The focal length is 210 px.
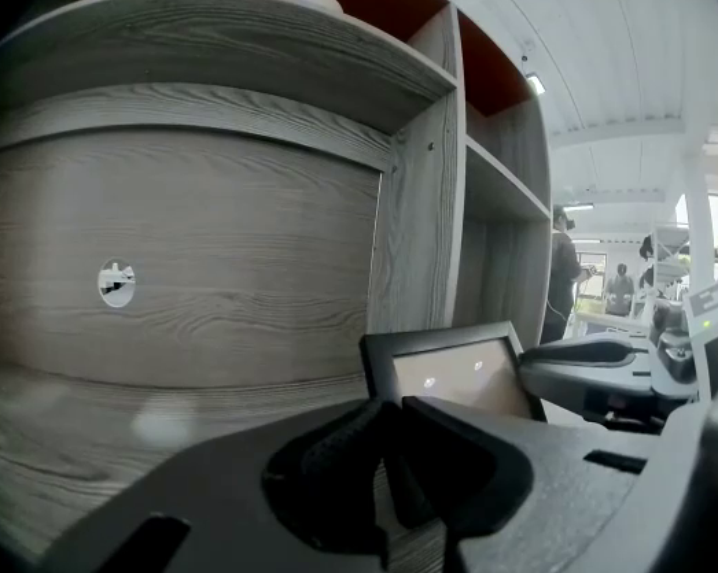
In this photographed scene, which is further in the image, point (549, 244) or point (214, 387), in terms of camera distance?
point (549, 244)

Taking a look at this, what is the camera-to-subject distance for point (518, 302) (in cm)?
30.6

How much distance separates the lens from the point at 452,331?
5.10 inches

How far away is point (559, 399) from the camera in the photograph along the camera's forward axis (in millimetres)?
94

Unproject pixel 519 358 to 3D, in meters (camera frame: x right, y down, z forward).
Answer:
(0.131, 0.059, 0.135)

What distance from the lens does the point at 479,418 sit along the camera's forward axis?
0.064 m

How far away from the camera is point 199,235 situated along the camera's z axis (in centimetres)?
19.1

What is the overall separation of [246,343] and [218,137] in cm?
22.9

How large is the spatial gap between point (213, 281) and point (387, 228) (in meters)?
0.203

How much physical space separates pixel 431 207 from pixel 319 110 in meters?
0.180

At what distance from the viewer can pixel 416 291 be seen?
0.617 feet

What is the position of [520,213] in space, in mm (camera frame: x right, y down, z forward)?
(257, -124, 266)

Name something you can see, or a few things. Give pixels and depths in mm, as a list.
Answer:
- upright divider (419, 193): 192 mm

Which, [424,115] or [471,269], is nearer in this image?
[424,115]

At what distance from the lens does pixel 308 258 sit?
0.241 metres

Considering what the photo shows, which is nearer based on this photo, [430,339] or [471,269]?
[430,339]

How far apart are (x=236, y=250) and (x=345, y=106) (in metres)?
0.202

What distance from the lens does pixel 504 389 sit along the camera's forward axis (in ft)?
0.404
